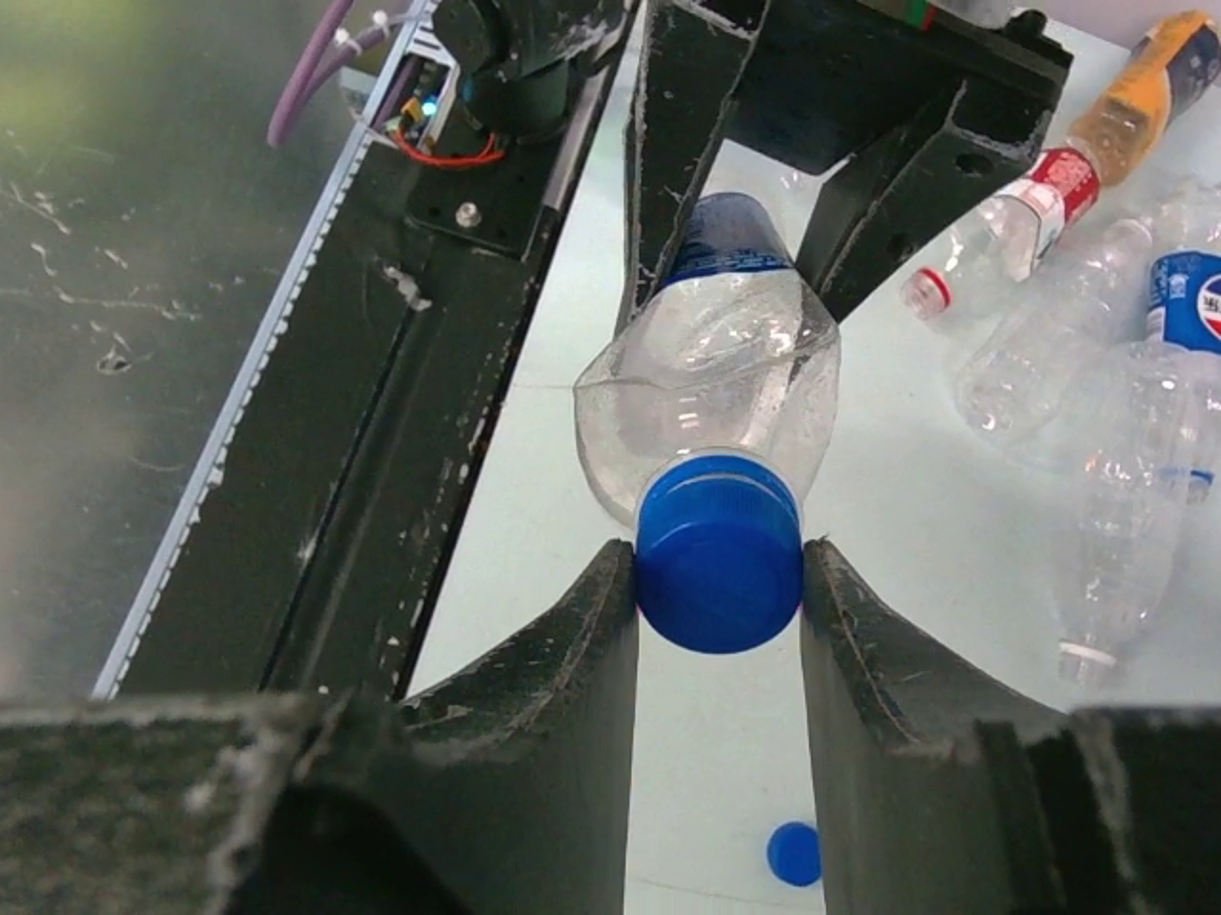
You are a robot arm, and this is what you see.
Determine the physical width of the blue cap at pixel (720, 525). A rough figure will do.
Probably around 1 inch.
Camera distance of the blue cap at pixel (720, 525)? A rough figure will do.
Approximately 5 inches.
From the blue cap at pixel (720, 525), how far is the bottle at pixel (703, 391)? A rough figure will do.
Somewhere around 2 inches.
